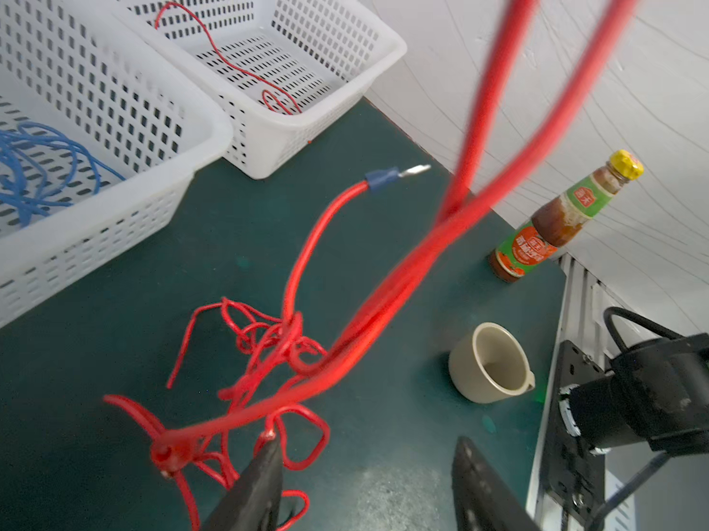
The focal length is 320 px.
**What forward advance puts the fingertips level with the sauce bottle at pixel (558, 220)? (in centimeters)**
30.6 centimeters.

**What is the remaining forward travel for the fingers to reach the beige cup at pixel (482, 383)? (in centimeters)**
15.7 centimeters.

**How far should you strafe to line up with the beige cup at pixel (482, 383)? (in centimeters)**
Right 10.8 centimeters.

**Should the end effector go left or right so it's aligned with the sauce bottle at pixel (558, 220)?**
Right.

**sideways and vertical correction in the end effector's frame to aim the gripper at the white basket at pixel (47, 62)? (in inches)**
Left 10.1 inches, then up 4.5 inches.

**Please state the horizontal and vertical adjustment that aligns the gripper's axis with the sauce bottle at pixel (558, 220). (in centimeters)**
Right 23.4 centimeters, then down 3.0 centimeters.

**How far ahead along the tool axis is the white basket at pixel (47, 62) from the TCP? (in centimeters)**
25.0 centimeters.

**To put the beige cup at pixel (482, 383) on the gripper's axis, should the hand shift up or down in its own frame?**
Down.

